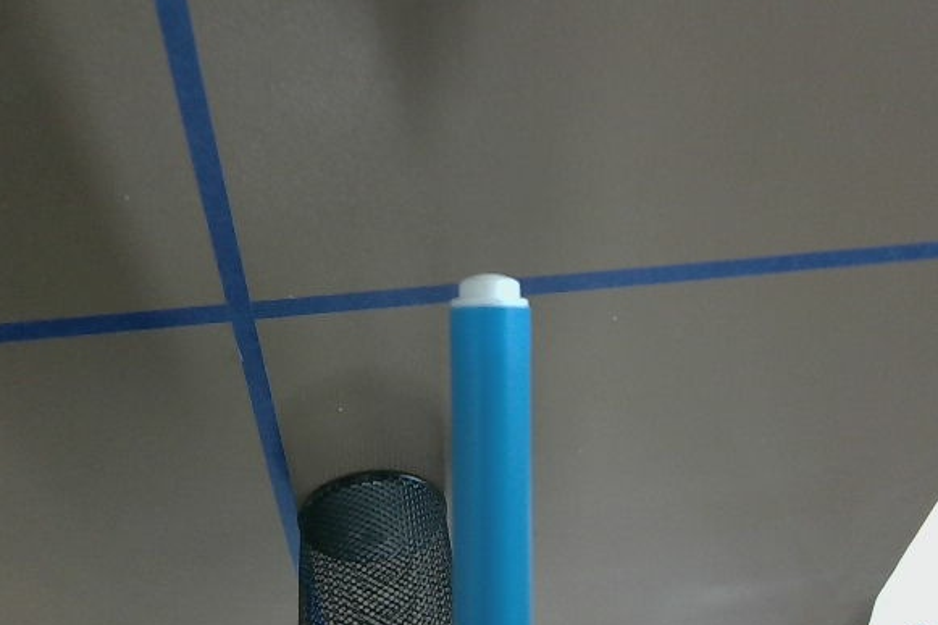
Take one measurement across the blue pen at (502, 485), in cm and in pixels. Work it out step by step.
Physical size ≈ 1.3 cm
Edge pixels: (455, 486), (530, 485)
Size in pixels = √((530 − 455)² + (486 − 485)²) = 75 px
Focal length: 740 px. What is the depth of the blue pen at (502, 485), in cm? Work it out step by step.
Distance = focal length × physical size / size in pixels = 740 × 1.3 / 75 = 12.8 cm
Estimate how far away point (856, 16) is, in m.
0.271
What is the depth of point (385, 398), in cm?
36.4
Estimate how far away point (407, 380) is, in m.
0.358
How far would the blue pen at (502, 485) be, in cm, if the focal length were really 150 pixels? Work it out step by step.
Distance = focal length × physical size / size in pixels = 150 × 1.3 / 75 = 2.6 cm
